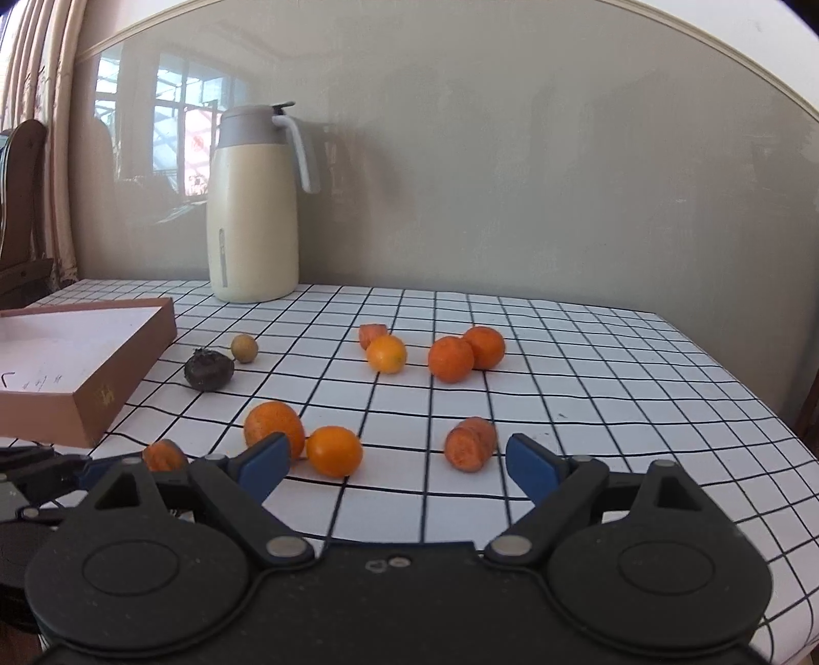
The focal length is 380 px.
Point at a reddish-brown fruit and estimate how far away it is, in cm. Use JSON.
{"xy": [450, 358], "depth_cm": 31.6}
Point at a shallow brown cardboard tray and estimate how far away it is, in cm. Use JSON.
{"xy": [75, 419], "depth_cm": 19.4}
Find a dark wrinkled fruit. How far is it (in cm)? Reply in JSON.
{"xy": [209, 370], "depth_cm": 28.9}
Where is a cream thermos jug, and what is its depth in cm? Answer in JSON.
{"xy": [251, 187], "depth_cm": 44.0}
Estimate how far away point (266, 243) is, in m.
0.474
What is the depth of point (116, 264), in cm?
64.7
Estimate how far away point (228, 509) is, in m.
0.065
